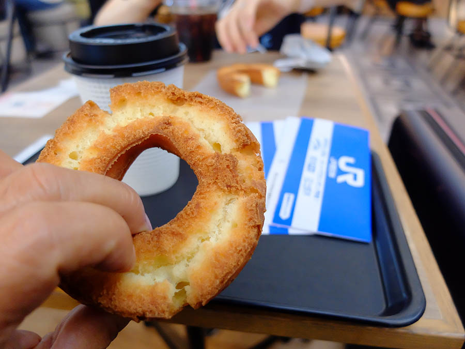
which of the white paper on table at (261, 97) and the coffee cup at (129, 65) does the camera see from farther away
the white paper on table

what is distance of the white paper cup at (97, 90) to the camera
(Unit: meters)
0.263 meters

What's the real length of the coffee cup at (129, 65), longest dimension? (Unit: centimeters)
11.0 centimeters

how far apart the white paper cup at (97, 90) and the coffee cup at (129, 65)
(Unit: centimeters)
2.9 centimeters

